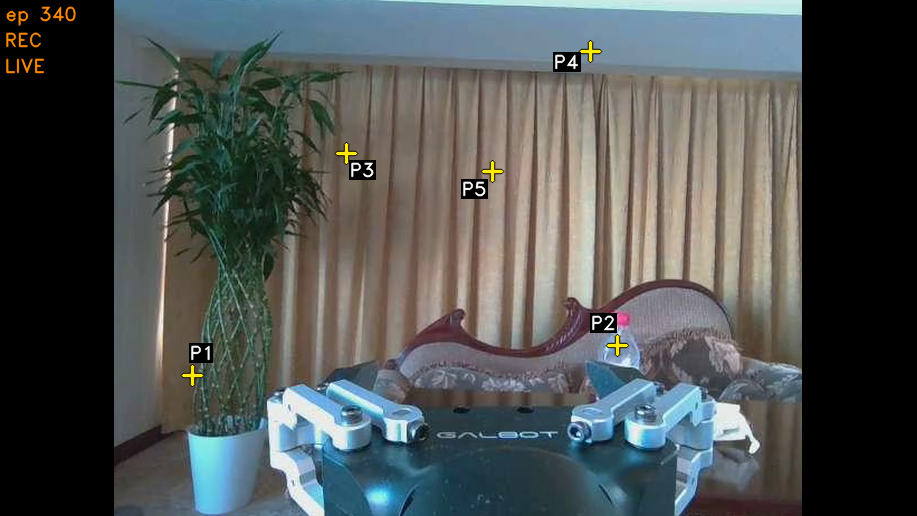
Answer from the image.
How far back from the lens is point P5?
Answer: Close to 274 cm.
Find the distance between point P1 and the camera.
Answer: Roughly 266 cm.
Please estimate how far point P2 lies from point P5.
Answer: Roughly 216 cm in a straight line.
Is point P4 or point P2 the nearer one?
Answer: Point P2 is nearer the lens.
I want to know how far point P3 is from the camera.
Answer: Somewhere near 275 cm.
